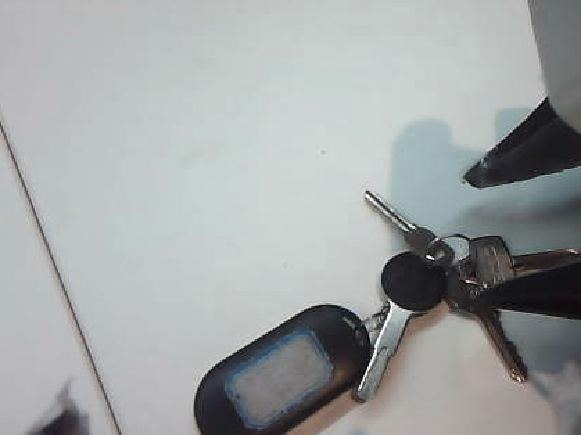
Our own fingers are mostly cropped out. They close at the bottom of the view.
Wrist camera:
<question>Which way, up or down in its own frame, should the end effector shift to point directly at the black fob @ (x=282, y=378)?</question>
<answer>Go down.</answer>
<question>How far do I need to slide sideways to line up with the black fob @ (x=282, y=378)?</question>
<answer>Best guess: 2.8 cm to the left.</answer>
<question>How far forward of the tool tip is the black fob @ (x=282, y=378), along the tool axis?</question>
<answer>Around 10.3 cm forward.</answer>
